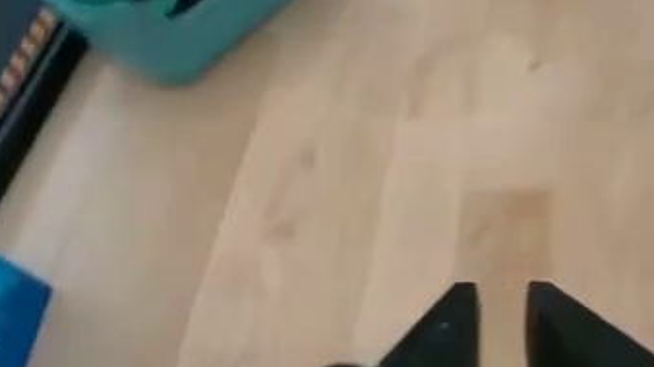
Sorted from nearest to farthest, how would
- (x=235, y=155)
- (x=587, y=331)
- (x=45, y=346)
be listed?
(x=587, y=331)
(x=45, y=346)
(x=235, y=155)

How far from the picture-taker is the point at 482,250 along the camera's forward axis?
319 mm

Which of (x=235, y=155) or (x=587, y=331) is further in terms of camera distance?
(x=235, y=155)

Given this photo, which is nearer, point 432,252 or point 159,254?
point 432,252

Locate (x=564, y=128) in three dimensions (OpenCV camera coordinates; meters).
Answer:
(0.136, -0.032, 0.346)

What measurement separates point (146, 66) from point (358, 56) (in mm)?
138

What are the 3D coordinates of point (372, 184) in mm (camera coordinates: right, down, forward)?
(27, 1, 364)

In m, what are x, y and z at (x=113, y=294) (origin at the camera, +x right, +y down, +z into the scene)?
(-0.117, 0.063, 0.375)

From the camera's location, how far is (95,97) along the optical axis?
0.48 metres

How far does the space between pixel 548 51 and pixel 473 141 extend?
83 mm

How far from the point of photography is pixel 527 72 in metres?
0.38

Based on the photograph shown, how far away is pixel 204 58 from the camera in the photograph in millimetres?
446

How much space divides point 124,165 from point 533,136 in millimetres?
258

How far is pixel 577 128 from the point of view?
34.3cm

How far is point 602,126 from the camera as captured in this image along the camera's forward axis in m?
0.34

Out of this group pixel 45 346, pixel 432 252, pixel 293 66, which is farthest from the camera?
pixel 293 66

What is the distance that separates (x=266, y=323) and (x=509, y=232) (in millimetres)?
136

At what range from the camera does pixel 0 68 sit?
1.602 feet

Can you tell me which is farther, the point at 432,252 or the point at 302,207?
the point at 302,207

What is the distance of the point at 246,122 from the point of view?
42.2 cm

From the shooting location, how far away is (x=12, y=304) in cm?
35.7

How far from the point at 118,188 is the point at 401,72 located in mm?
191

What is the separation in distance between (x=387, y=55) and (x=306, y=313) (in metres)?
0.18
